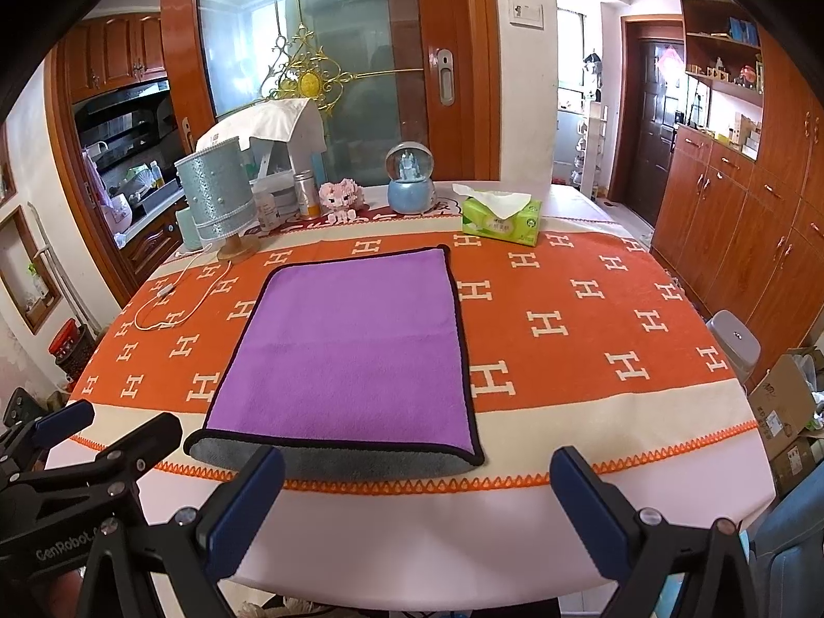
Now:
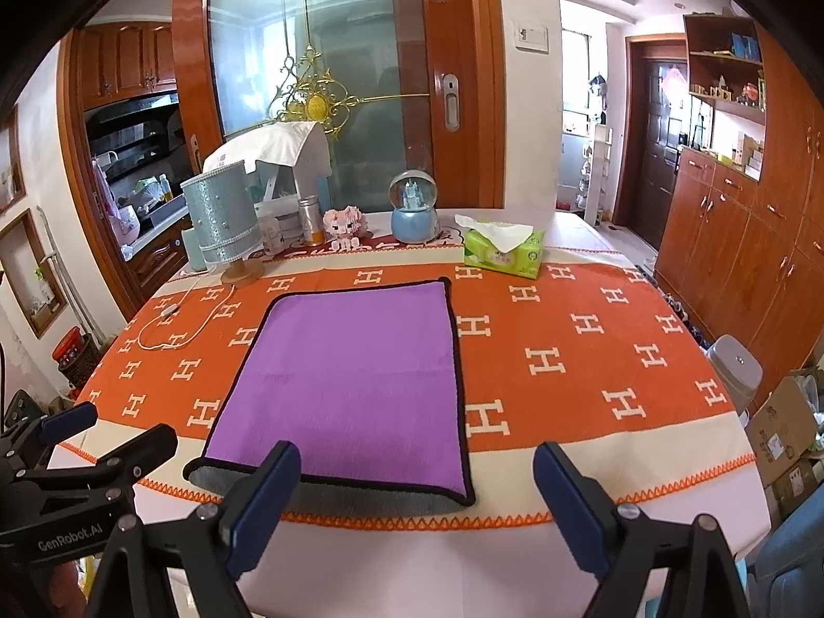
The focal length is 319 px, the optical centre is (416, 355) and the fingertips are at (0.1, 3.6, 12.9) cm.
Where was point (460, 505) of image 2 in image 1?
[469, 464]
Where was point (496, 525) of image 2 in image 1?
[506, 485]
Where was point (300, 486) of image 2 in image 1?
[304, 453]
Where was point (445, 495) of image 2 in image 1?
[454, 454]
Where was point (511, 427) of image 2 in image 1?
[516, 387]
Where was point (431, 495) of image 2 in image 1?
[440, 454]
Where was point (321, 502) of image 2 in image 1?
[325, 469]
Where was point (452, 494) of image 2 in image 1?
[460, 453]
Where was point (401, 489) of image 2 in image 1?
[408, 450]
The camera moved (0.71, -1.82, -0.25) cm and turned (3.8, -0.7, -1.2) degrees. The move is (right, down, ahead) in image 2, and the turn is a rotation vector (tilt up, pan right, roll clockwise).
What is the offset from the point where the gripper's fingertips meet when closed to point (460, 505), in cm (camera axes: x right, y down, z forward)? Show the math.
Match in image 1: (469, 464)
Lens distortion: too large to triangulate
Depth ≈ 23.8 cm
Right of the camera ≈ 3.6 cm
Down from the camera ≈ 12.2 cm
Offset = (right, down, depth) - fingertips = (3.6, 12.2, 23.8) - (0.1, 3.6, 12.9) = (3.5, 8.6, 10.9) cm
Would the fingertips close on that exact spot? no
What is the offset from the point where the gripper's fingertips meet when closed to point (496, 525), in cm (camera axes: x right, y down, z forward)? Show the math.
Match in image 1: (506, 485)
Lens distortion: too large to triangulate
Depth ≈ 24.1 cm
Right of the camera ≈ 6.9 cm
Down from the camera ≈ 14.7 cm
Offset = (right, down, depth) - fingertips = (6.9, 14.7, 24.1) - (0.1, 3.6, 12.9) = (6.8, 11.1, 11.2) cm
Would the fingertips close on that exact spot? no
